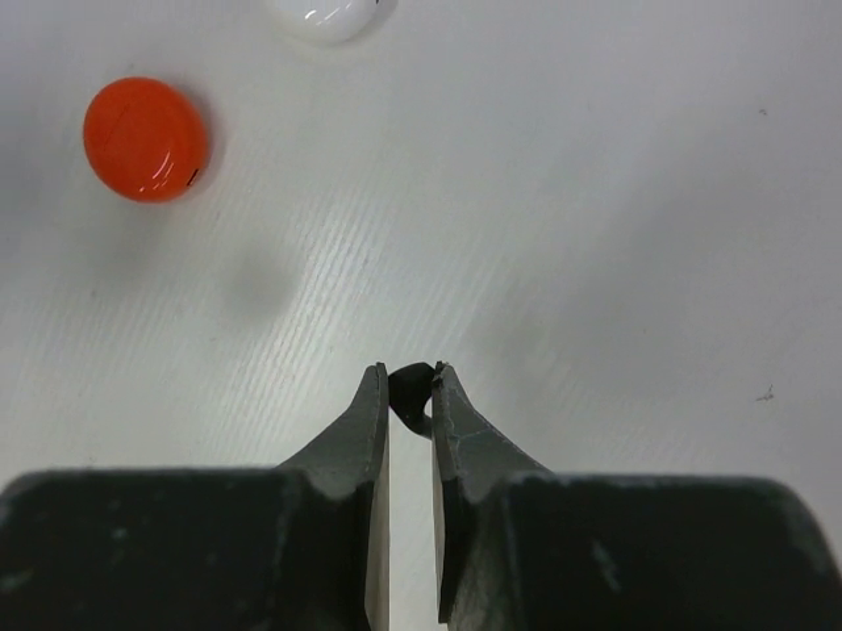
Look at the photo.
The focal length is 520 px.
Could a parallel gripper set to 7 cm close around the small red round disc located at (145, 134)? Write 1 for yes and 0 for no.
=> 1
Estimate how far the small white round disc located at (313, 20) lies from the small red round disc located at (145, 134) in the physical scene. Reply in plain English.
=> About 8.0 cm, straight-line.
